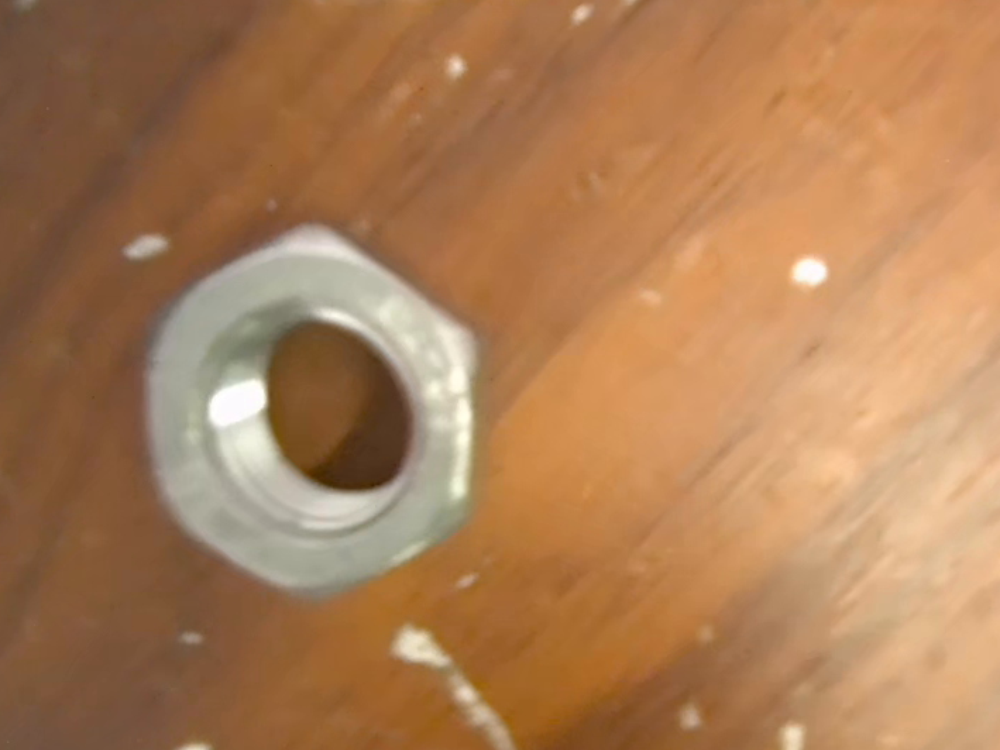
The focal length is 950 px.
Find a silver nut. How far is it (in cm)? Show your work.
Position in the image: (312, 537)
Edge pixels: (169, 311), (456, 528)
Size in pixels = √((456 - 169)² + (528 - 311)²) = 360 px
True size ≈ 2.5 cm
Distance from the camera = focal length × true size / size in pixels = 950 × 2.5 / 360 = 6.6 cm
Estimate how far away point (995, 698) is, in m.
0.090
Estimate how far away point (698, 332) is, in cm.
8.1
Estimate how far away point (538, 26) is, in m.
0.076
